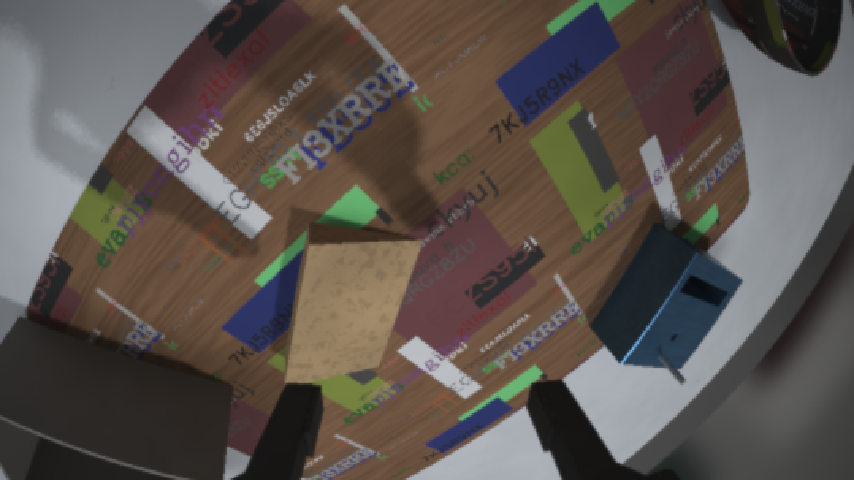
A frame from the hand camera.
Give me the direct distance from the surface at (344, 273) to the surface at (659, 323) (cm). 16.5
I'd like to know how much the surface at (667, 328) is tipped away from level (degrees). 1
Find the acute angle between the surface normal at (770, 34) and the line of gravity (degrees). 86
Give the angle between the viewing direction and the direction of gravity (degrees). 32
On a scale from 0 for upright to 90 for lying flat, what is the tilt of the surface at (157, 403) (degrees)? 0
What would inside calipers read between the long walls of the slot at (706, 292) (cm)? 1.1
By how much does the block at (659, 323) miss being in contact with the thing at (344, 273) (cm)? 12.1
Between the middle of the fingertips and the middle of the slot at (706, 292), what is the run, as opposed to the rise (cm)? 17.6
